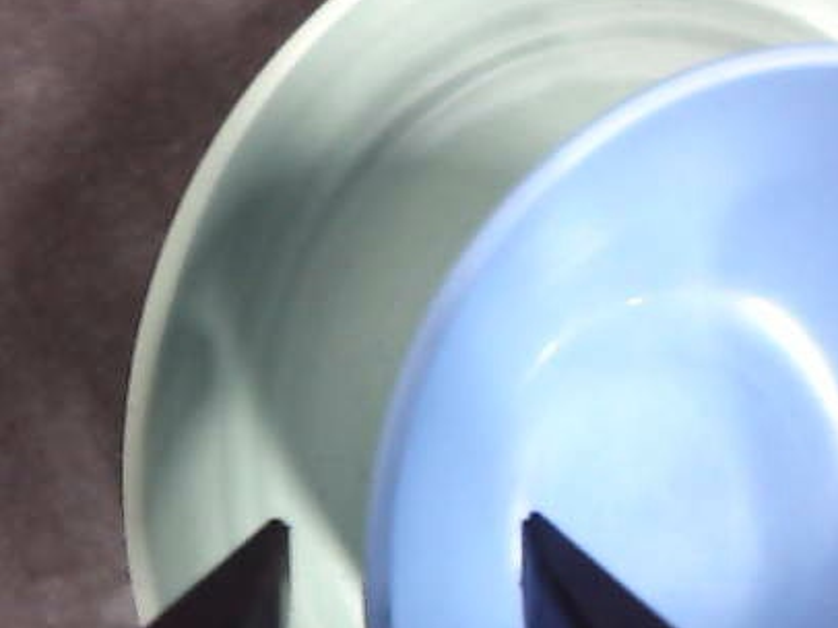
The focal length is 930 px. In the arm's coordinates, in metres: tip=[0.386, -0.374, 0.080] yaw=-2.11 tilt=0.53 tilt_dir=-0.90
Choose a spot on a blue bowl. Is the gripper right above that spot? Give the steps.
Blue bowl: at (746, 339)
Where the gripper would land: (404, 538)
Offset right in the picture ~ 0.072 m
Offset up in the picture ~ 0.033 m
Picture right, in the arm's axes = (cos(yaw), sin(yaw)) = (cos(-2.11), sin(-2.11)) = (-0.513, -0.858)
Picture up, in the arm's axes = (-sin(yaw), cos(yaw)) = (0.858, -0.513)
Move = offset right * picture right + offset up * picture up = 0.072 * (-0.513, -0.858) + 0.033 * (0.858, -0.513) = (-0.009, -0.079) m
Goal = tip + move = (0.386, -0.374) + (-0.009, -0.079) = (0.377, -0.453) m
Distance to move = sqrt((-0.009)**2 + (-0.079)**2) = 0.080 m
Lined up (within 0.02 m)? 0.080 >= 0.02, so no
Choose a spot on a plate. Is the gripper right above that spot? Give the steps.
Plate: at (488, 38)
Where the gripper would land: (404, 538)
Offset right in the picture ~ 0.020 m
Offset up in the picture ~ 0.087 m
Picture right, in the arm's axes = (cos(yaw), sin(yaw)) = (cos(-2.11), sin(-2.11)) = (-0.513, -0.858)
Picture up, in the arm's axes = (-sin(yaw), cos(yaw)) = (0.858, -0.513)
Move = offset right * picture right + offset up * picture up = 0.020 * (-0.513, -0.858) + 0.087 * (0.858, -0.513) = (0.064, -0.062) m
Goal = tip + move = (0.386, -0.374) + (0.064, -0.062) = (0.450, -0.436) m
Distance to move = sqrt(0.064**2 + (-0.062)**2) = 0.089 m
Lined up (within 0.02 m)? 0.089 >= 0.02, so no
